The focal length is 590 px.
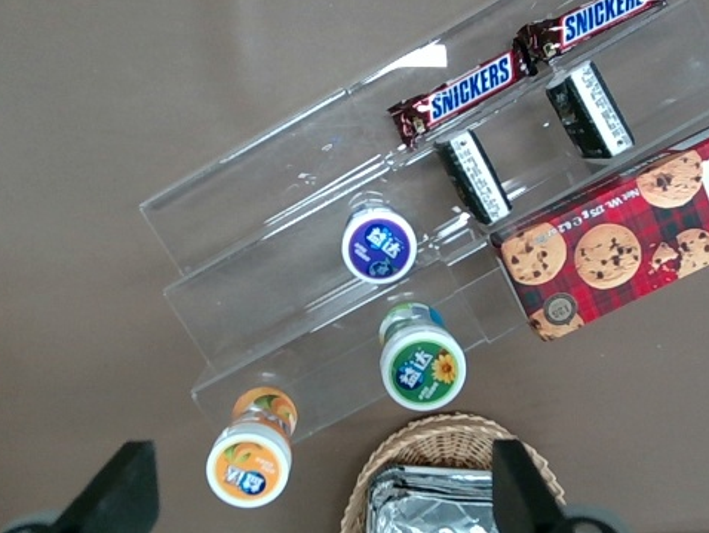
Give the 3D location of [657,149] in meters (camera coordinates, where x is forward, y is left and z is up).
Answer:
(0.451, -0.236, 0.091)

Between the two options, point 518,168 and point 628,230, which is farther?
point 518,168

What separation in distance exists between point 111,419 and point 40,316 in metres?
0.125

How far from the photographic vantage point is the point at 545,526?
0.345 ft

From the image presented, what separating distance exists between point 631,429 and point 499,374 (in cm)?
15.2

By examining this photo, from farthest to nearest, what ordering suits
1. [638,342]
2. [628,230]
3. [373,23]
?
[638,342], [373,23], [628,230]

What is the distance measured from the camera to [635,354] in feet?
1.946

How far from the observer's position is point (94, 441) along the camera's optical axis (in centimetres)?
62.3

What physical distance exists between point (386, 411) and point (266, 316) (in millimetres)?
158

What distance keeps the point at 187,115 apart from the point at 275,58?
97 mm

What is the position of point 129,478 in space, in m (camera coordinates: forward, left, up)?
(0.128, 0.047, -0.045)

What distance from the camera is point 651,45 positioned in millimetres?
527

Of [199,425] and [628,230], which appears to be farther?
[199,425]

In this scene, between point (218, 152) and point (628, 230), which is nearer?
point (628, 230)

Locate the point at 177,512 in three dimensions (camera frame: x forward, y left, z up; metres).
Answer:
(0.639, 0.186, -0.259)

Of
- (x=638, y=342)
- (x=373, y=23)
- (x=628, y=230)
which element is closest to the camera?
(x=628, y=230)

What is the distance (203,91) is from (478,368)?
37.9cm

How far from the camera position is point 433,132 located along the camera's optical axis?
0.459 metres

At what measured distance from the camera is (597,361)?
23.40 inches

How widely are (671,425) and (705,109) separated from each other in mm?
320

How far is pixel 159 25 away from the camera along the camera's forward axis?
0.534 m

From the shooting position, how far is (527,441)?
63.1cm

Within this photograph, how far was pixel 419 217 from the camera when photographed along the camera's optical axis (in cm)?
56.8
